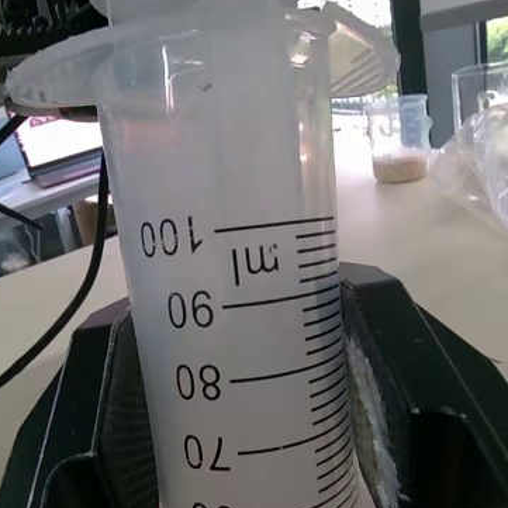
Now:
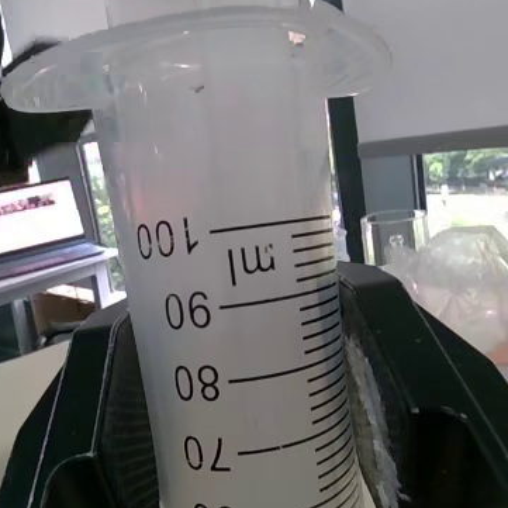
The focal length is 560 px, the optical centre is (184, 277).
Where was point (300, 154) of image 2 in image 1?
moved
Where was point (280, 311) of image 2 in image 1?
moved
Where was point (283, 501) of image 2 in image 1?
moved
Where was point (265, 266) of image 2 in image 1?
moved
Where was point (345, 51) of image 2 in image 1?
moved
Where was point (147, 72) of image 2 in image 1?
moved
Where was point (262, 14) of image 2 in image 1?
moved
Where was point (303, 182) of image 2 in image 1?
moved
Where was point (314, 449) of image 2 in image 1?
moved
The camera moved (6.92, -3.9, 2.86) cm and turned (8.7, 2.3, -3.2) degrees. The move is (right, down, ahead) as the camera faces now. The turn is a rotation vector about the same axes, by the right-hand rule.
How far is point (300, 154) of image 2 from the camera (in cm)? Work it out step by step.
Same point in image 1: it moved, so can't triangulate
Estimated depth ≈ 7.5 cm
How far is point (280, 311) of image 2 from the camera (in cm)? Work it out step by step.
Same point in image 1: it moved, so can't triangulate
Estimated depth ≈ 7.4 cm
